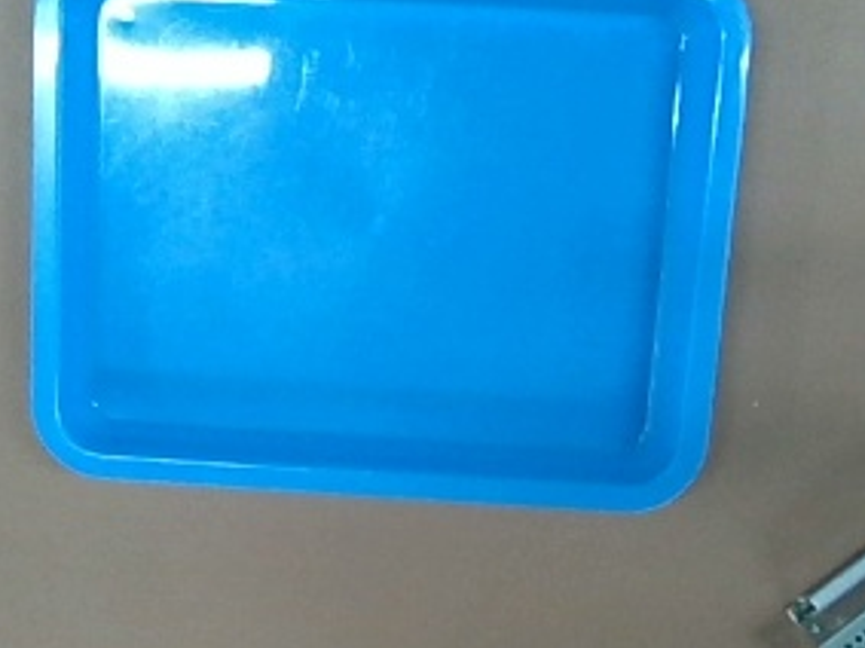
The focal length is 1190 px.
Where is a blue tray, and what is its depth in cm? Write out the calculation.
Position in the image: (80, 212)
Edge pixels: (35, 196), (728, 241)
Apparent size = √((728 - 35)² + (241 - 196)²) = 694 px
True size ≈ 33.0 cm
Depth = focal length · true size / apparent size = 1190 · 33.0 / 694 = 56.6 cm
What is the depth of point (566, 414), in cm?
60.7
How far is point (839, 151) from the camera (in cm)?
58.2
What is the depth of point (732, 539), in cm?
61.8
